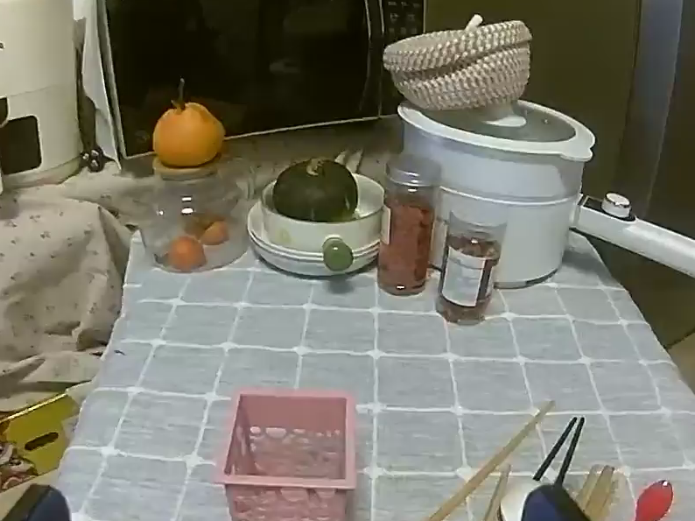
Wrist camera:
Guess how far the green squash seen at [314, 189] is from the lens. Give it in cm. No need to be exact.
The camera is 59 cm from the green squash seen at [314, 189].
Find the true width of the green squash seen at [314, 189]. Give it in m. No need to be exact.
Looks like 0.10 m.
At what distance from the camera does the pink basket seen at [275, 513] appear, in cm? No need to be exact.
Somewhere near 30 cm.
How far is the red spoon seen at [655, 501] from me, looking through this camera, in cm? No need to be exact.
I'd estimate 34 cm.
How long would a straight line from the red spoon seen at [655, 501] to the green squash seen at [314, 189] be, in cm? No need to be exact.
~46 cm
